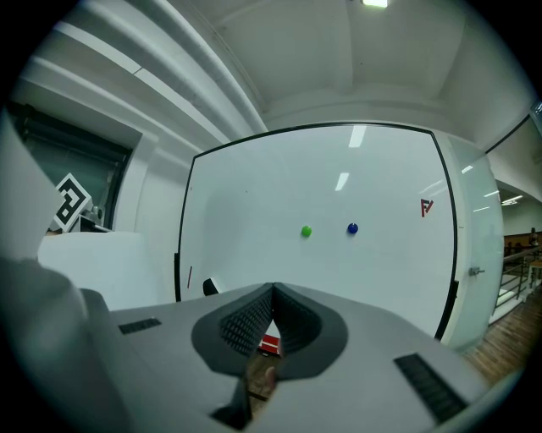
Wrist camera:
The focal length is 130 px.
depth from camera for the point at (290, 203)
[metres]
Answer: around 0.413 metres
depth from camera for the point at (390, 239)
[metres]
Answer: around 0.290 metres
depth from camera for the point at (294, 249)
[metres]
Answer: around 0.387 metres
